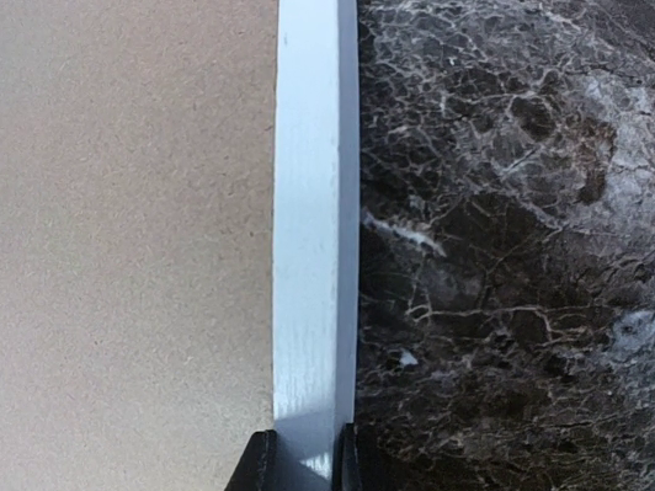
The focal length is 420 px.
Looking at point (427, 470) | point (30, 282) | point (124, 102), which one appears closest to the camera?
point (427, 470)

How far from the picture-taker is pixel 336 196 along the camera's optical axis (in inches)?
3.51

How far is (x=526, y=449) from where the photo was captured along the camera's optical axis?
0.278 feet

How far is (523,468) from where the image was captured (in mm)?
85

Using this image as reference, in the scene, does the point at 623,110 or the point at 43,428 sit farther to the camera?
the point at 43,428

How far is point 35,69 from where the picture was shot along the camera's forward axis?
0.454 feet

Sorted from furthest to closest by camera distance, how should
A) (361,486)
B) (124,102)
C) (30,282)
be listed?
(30,282), (124,102), (361,486)

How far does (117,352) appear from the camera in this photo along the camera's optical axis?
123 millimetres

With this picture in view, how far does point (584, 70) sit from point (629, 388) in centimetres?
7.2

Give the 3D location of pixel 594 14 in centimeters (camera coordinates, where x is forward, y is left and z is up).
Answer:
(7.5, -6.3, 5.3)

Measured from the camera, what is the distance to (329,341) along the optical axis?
0.090 meters

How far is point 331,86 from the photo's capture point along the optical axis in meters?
0.089

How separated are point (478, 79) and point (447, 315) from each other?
0.178 ft

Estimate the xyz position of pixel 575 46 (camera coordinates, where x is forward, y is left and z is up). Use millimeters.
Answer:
(78, -57, 45)

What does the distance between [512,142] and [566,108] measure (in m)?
0.015

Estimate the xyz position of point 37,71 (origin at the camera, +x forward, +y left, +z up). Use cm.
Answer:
(13.8, 12.1, 7.3)

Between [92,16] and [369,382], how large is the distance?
0.514ft

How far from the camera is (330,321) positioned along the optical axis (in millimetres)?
90

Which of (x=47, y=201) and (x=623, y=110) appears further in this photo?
(x=47, y=201)

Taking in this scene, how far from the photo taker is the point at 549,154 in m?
0.082

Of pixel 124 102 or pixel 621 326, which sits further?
pixel 124 102

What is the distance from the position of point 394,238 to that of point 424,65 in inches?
1.64
